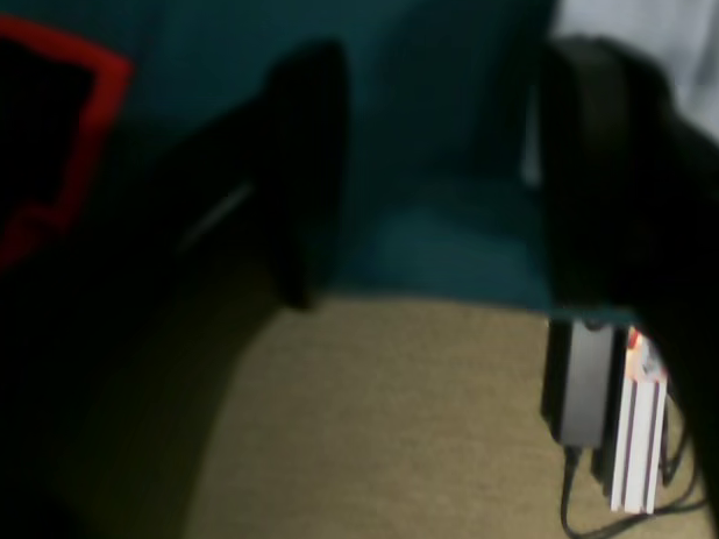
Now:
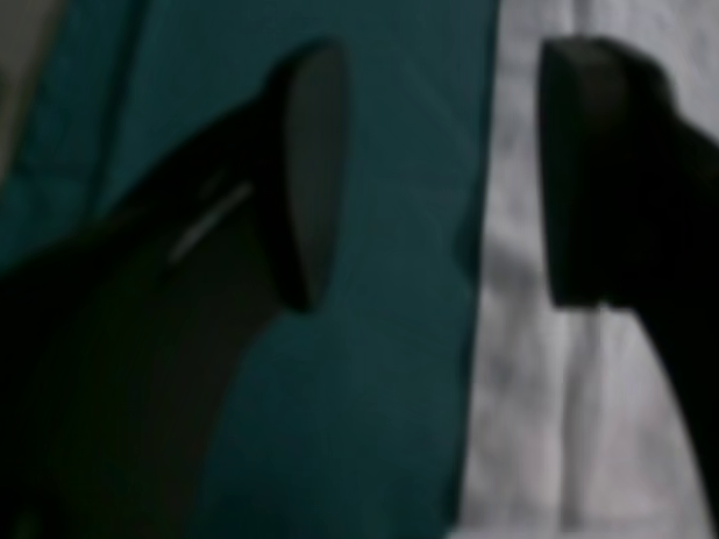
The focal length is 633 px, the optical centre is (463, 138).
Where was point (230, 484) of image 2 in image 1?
out of view
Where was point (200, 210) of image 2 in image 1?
on the gripper
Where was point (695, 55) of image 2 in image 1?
out of view
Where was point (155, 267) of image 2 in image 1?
on the gripper
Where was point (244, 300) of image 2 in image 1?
on the gripper
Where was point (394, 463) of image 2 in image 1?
out of view
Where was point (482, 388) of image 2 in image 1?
out of view
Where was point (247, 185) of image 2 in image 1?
on the gripper
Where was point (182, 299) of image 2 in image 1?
on the gripper
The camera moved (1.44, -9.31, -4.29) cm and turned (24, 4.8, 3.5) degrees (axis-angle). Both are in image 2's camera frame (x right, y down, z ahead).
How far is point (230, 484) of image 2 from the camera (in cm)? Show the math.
In image 1: out of view, so can't triangulate
Depth by eye ≈ 18.5 cm
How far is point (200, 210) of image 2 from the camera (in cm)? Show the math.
In image 1: it moves with the camera, so can't triangulate
Depth by eye ≈ 7.3 cm
